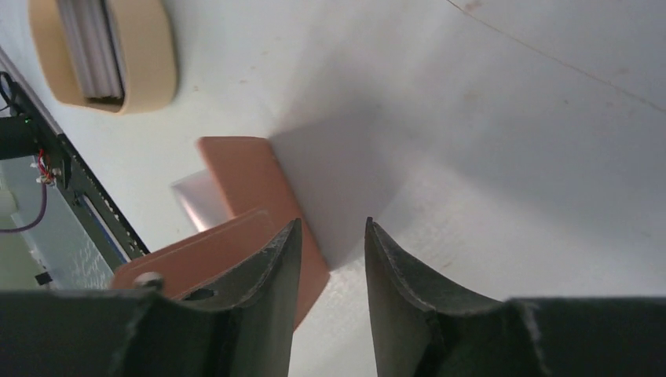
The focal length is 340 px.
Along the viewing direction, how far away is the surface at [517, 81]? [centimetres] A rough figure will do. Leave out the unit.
14
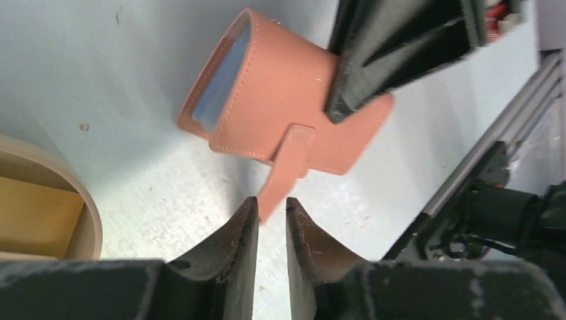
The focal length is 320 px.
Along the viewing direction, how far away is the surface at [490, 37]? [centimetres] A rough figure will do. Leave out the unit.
16
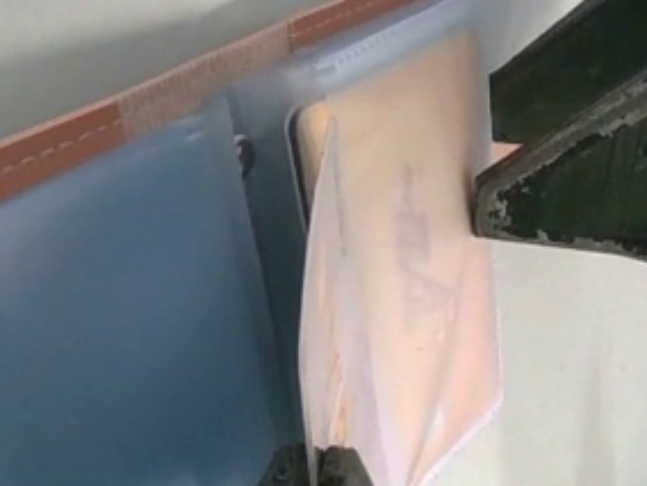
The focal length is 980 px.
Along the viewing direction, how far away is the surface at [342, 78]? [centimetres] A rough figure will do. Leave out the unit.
15
